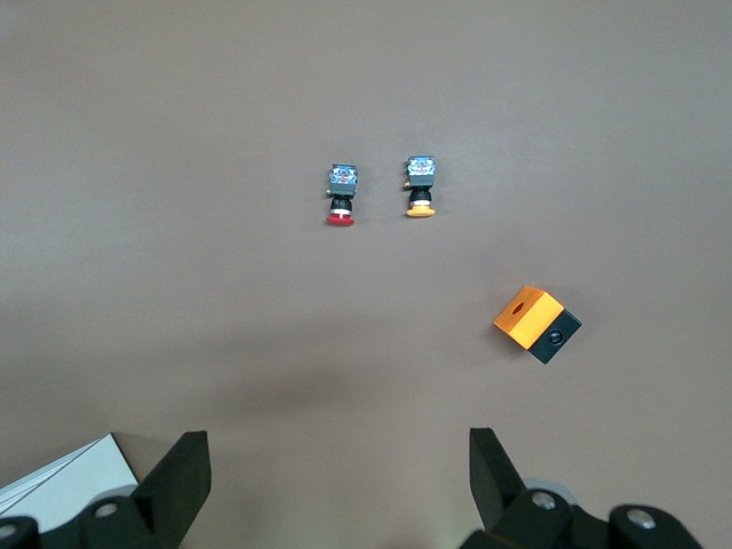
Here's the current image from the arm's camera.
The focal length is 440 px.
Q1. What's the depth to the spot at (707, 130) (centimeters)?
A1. 60.2 centimetres

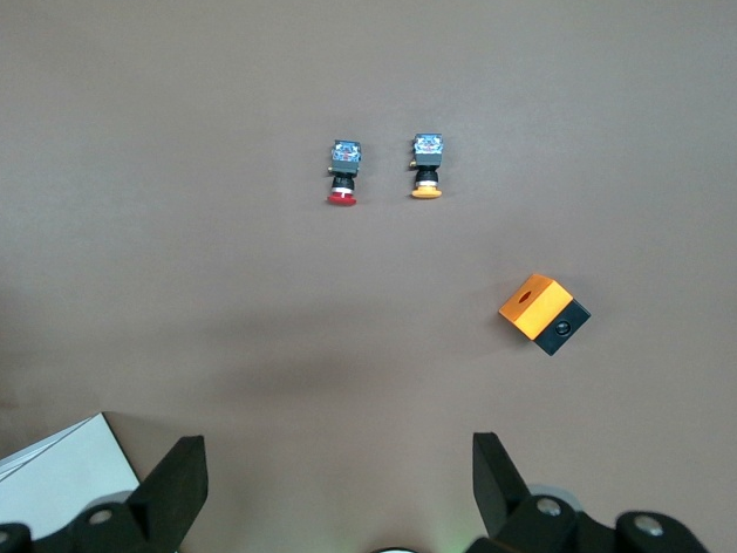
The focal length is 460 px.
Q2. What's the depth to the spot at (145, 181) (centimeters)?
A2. 61.2 centimetres

